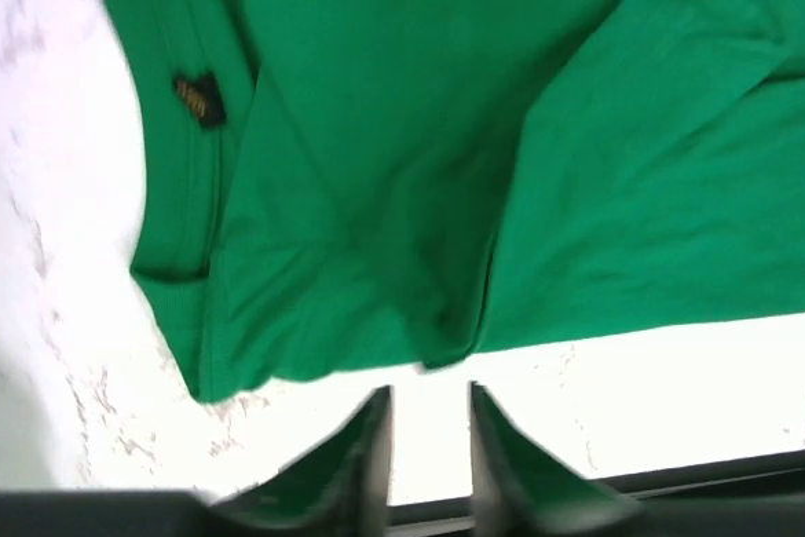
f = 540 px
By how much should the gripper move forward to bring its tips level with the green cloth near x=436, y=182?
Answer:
0.097 meters
